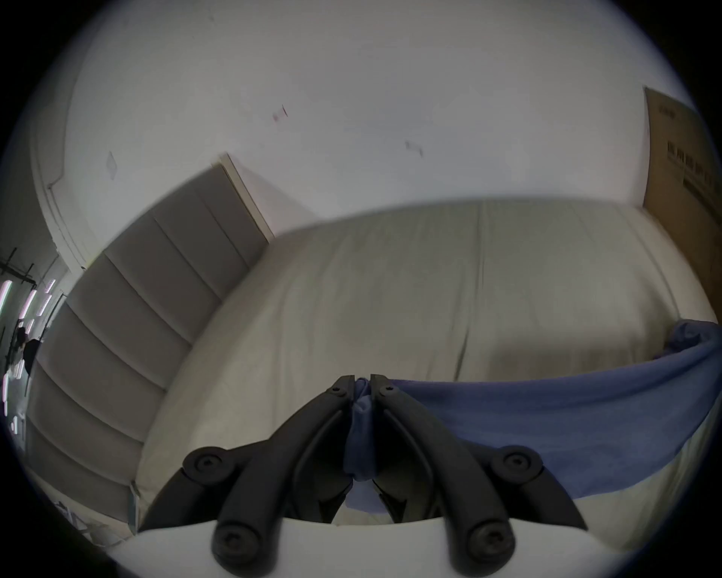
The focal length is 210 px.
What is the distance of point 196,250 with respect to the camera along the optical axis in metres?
0.480

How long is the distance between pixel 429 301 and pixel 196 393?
1.575ft

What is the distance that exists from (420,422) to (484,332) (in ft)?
0.744

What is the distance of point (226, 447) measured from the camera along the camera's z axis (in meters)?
0.222

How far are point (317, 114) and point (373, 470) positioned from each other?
68.3cm

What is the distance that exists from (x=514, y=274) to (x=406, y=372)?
236 mm

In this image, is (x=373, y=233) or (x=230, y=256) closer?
(x=373, y=233)

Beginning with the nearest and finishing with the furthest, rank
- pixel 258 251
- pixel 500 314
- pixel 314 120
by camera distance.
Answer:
pixel 500 314 → pixel 314 120 → pixel 258 251

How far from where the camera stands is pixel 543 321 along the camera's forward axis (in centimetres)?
21.9

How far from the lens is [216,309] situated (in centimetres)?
53.1

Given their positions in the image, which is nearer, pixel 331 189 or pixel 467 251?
pixel 467 251

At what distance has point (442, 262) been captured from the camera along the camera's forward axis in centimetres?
36.8

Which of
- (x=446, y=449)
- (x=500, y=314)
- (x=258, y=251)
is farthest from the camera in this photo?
(x=258, y=251)

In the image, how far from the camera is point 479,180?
1.583 feet

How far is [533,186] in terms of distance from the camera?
1.419 feet

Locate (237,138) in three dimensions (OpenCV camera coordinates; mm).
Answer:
(-409, -502, 515)

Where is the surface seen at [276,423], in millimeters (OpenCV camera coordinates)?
(-115, 182, 240)

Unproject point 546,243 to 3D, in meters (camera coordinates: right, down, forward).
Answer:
(0.363, -0.091, 0.309)

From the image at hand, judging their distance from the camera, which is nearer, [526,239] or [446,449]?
[446,449]

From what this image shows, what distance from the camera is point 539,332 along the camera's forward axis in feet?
0.699

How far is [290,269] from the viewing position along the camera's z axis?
52.6cm

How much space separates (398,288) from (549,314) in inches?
9.55

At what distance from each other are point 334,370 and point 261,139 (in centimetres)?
68.5
